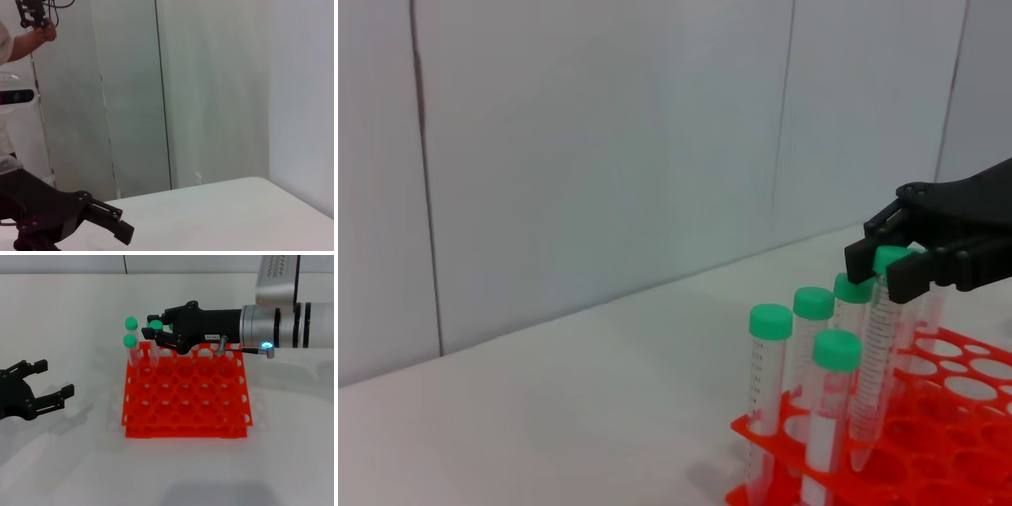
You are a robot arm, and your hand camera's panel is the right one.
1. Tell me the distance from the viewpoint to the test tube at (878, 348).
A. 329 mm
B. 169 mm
A. 329 mm
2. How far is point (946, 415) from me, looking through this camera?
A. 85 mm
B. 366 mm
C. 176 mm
B. 366 mm
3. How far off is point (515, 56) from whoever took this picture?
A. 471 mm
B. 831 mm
A. 471 mm
